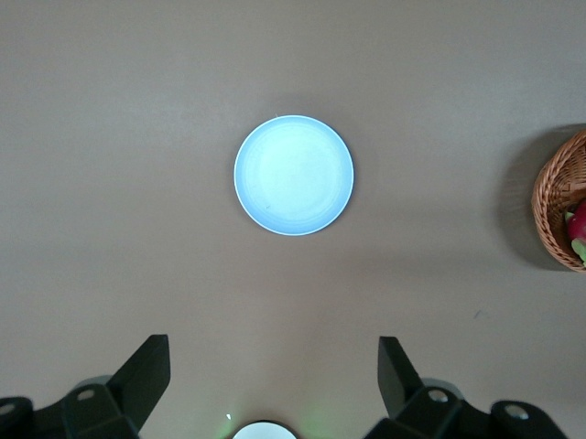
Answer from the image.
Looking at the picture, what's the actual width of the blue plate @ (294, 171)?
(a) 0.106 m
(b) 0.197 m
(b)
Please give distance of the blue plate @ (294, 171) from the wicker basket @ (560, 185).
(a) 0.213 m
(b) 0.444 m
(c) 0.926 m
(b)
